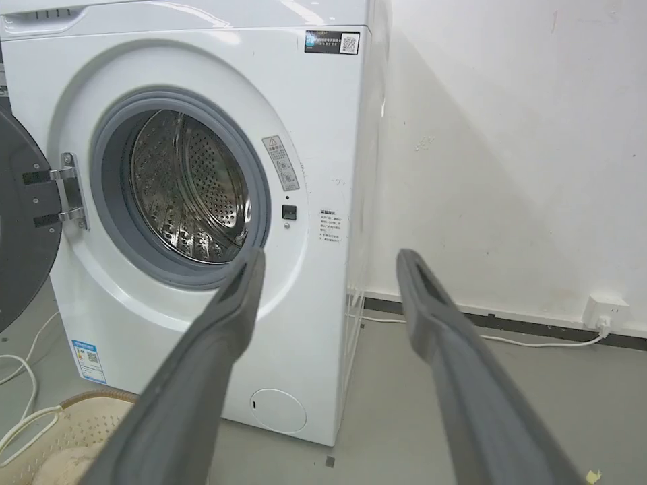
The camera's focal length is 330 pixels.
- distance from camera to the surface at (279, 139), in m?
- 0.462 m
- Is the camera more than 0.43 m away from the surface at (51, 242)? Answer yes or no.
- Yes
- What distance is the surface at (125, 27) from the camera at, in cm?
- 44.7 cm
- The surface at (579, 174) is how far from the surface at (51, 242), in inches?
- 46.2 in
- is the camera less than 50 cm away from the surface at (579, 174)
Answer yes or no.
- No
